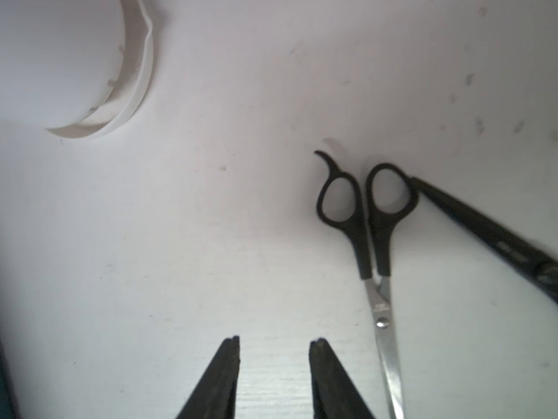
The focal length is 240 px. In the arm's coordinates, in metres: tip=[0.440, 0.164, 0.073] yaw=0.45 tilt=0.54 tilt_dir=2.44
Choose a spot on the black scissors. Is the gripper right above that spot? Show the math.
Black scissors: at (531, 264)
Where the gripper would land: (293, 301)
Gap right in the image: about 0.120 m
Gap up in the image: about 0.028 m
Image right, in the arm's axes = (cos(yaw), sin(yaw)) = (cos(0.45), sin(0.45)) = (0.900, 0.435)
Image up, in the arm's axes = (-sin(yaw), cos(yaw)) = (-0.435, 0.900)
Move = gap right * image right + gap up * image up = 0.120 * (0.900, 0.435) + 0.028 * (-0.435, 0.900) = (0.096, 0.077) m
New position = tip + move = (0.440, 0.164) + (0.096, 0.077) = (0.536, 0.241) m
Length of the move = sqrt(0.096^2 + 0.077^2) = 0.123 m
Lined up (within 0.02 m)? 0.123 >= 0.02, so no
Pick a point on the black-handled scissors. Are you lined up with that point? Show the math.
Black-handled scissors: at (383, 221)
Where the gripper would land: (293, 301)
Gap right in the image: about 0.052 m
Gap up in the image: about 0.048 m
Image right, in the arm's axes = (cos(yaw), sin(yaw)) = (cos(0.45), sin(0.45)) = (0.900, 0.435)
Image up, in the arm's axes = (-sin(yaw), cos(yaw)) = (-0.435, 0.900)
Move = gap right * image right + gap up * image up = 0.052 * (0.900, 0.435) + 0.048 * (-0.435, 0.900) = (0.026, 0.066) m
New position = tip + move = (0.440, 0.164) + (0.026, 0.066) = (0.466, 0.230) m
Length of the move = sqrt(0.026^2 + 0.066^2) = 0.071 m
Lined up (within 0.02 m)? 0.071 >= 0.02, so no
